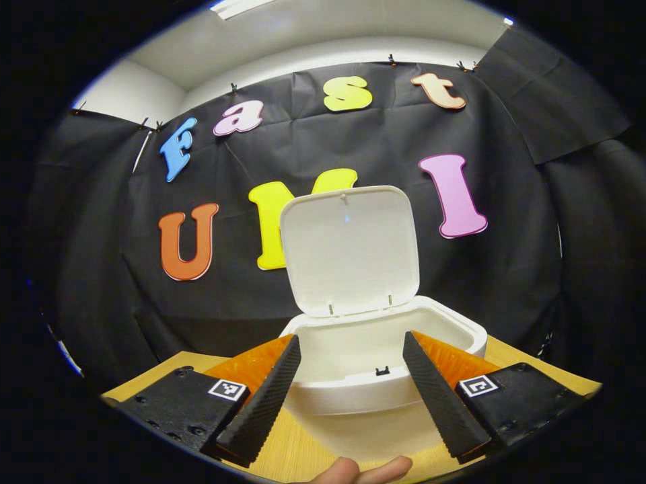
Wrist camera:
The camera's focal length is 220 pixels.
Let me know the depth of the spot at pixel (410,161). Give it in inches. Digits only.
24.8

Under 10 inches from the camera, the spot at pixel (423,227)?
no

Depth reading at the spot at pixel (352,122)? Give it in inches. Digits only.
26.0

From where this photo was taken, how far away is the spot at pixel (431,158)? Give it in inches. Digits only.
23.4

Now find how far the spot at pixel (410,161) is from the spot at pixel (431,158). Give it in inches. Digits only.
2.9

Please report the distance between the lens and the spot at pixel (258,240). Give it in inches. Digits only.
24.8

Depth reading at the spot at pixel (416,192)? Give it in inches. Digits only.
23.7

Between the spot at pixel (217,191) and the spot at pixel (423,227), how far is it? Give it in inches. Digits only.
27.1

